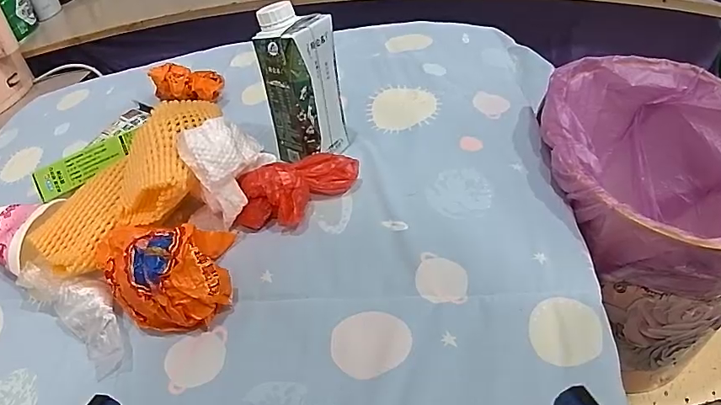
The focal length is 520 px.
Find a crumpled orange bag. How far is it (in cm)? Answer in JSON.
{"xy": [171, 277], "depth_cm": 30.7}
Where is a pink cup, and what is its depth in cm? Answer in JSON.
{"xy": [7, 235], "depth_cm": 36.9}
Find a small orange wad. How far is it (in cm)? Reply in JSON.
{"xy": [188, 83], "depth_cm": 51.0}
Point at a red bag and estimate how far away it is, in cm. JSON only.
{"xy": [297, 193], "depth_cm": 36.7}
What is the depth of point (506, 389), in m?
0.270
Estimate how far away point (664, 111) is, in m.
0.432
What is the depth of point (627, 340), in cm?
39.7
